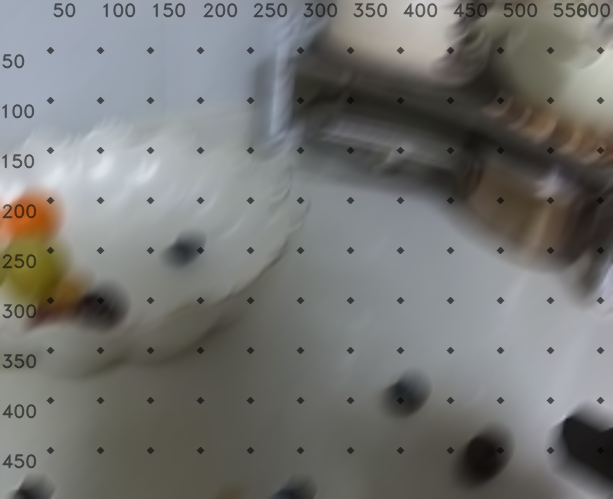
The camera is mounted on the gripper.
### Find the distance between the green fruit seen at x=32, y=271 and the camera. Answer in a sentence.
The green fruit seen at x=32, y=271 is at a depth of 12.3 inches.

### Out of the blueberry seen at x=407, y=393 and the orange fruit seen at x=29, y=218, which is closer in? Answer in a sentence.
Of the blueberry seen at x=407, y=393 and the orange fruit seen at x=29, y=218, the camera is closer to the blueberry.

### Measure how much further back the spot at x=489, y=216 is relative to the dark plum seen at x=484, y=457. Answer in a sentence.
Taking the dark plum seen at x=484, y=457 as the reference, the spot at x=489, y=216 is farther away by 10.2 inches.

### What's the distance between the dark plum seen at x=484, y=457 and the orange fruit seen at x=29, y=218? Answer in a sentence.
Between the dark plum seen at x=484, y=457 and the orange fruit seen at x=29, y=218, the distance is 14.3 inches.

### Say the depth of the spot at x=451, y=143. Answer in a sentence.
The camera sees the spot at x=451, y=143 at a depth of 24.3 inches.

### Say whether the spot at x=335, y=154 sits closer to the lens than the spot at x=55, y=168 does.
No.

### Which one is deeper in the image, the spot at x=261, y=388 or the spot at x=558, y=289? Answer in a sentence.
Comparing the spot at x=261, y=388 and the spot at x=558, y=289, the more distant object is the spot at x=558, y=289.

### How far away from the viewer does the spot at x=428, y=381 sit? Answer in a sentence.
Measured from the camera, the spot at x=428, y=381 is 13.6 inches away.

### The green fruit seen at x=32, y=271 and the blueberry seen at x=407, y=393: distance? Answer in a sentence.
As the crow flies, the green fruit seen at x=32, y=271 to the blueberry seen at x=407, y=393 is 9.8 inches.

